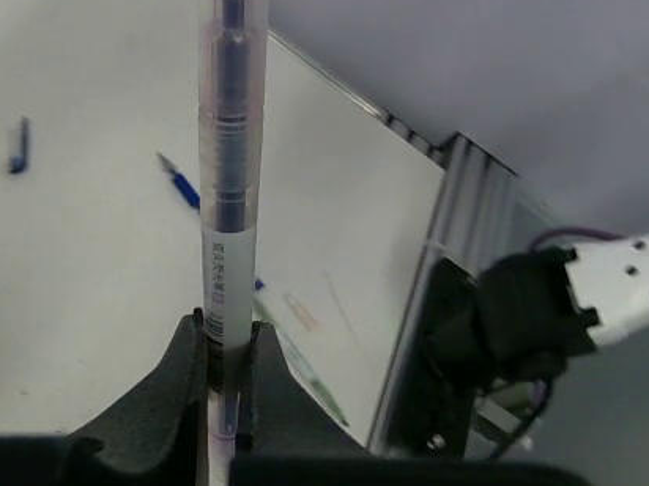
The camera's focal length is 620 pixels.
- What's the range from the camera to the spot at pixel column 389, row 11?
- 0.652 m.
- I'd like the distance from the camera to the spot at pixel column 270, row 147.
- 0.569 m.
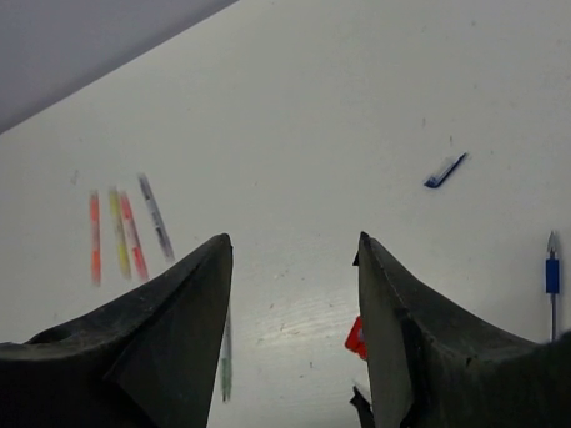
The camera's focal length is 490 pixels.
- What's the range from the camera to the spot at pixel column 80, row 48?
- 0.790 m.
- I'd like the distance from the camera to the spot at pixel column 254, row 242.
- 0.586 m.
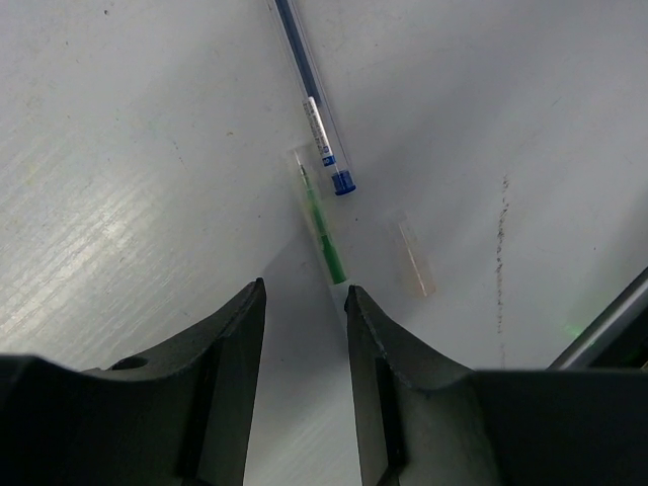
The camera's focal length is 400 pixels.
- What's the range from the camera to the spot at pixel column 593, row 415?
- 0.033 m.
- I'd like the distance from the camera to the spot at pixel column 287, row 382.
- 0.163 m.
